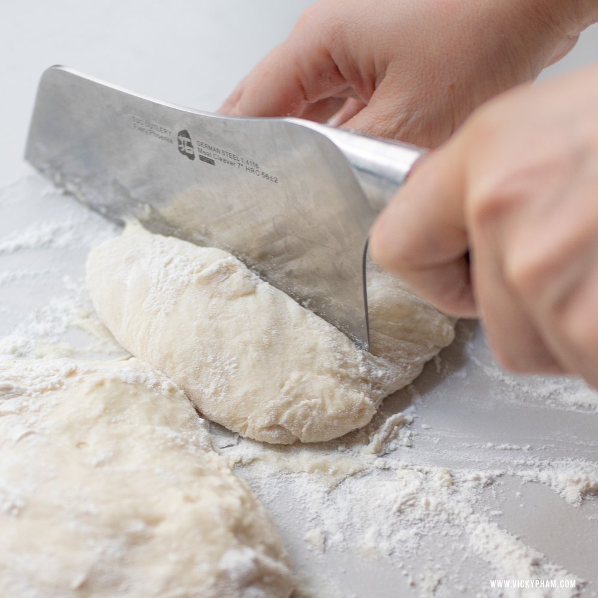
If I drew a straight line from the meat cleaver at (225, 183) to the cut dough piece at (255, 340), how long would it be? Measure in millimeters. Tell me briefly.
Somewhere around 72 mm.
